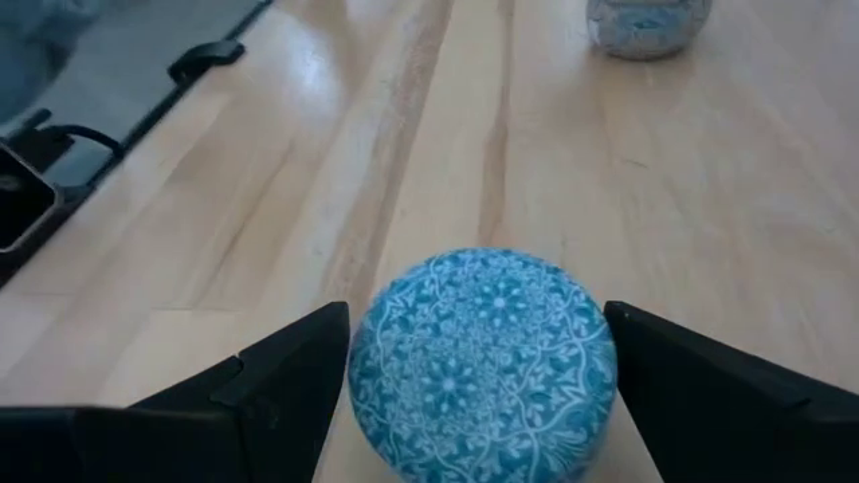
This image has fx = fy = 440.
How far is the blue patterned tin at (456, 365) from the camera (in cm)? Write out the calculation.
True size ~ 6.0 cm
Endpoints: (349, 365), (616, 365)
Size in pixels = 616 - 349 = 267 px
Depth = focal length * true size / size in pixels = 440 * 6.0 / 267 = 9.9 cm
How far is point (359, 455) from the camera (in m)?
0.126
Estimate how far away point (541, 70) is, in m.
0.252
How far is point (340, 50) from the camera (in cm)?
32.0
